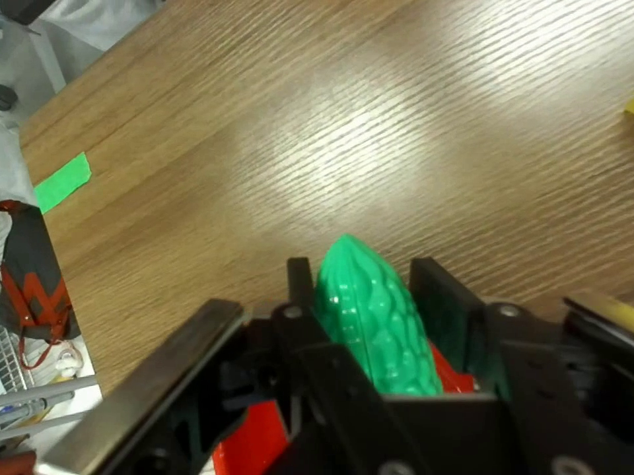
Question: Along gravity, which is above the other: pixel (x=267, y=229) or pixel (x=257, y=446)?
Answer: pixel (x=257, y=446)

